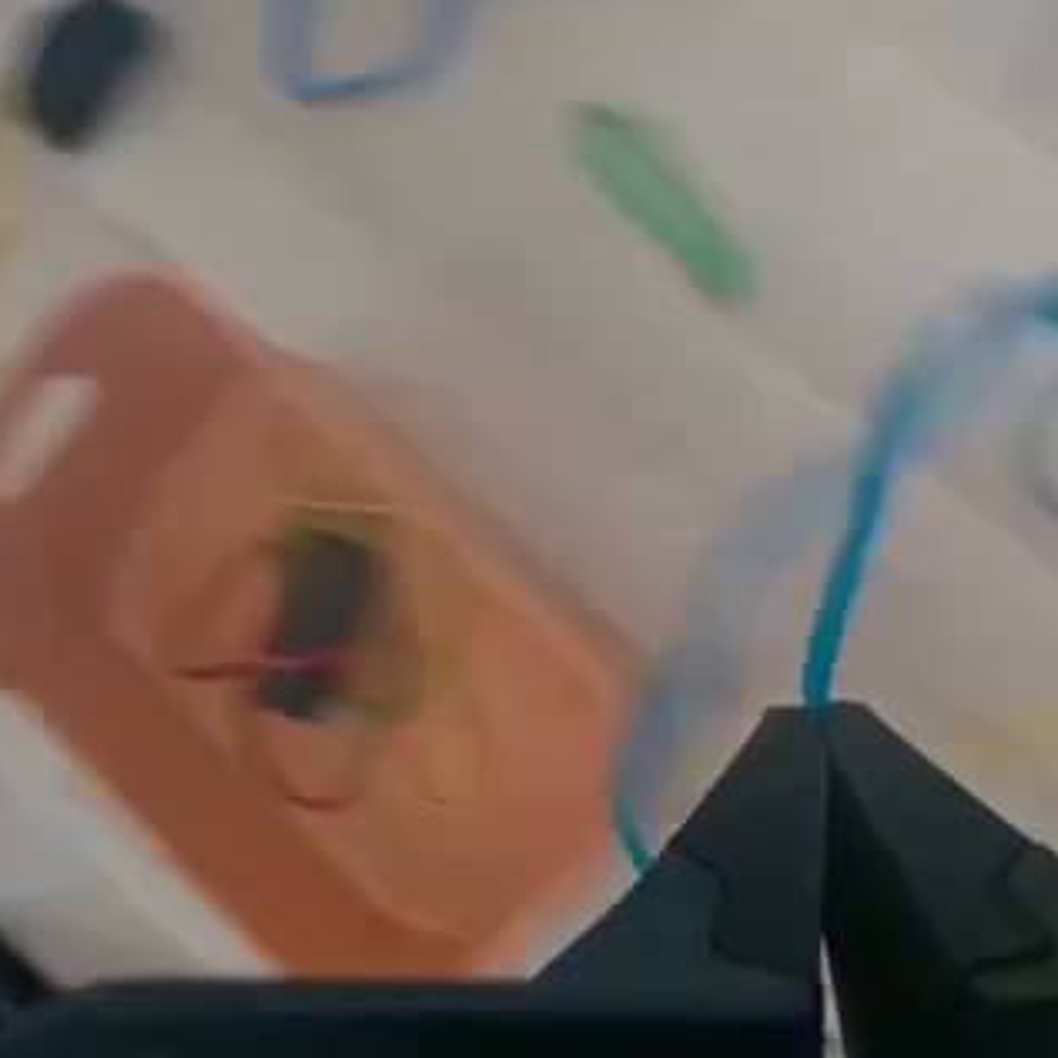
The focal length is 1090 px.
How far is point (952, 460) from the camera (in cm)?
32.1
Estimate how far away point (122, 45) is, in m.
0.361
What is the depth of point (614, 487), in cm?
33.9
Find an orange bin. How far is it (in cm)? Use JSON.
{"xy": [78, 580], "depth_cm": 34.7}
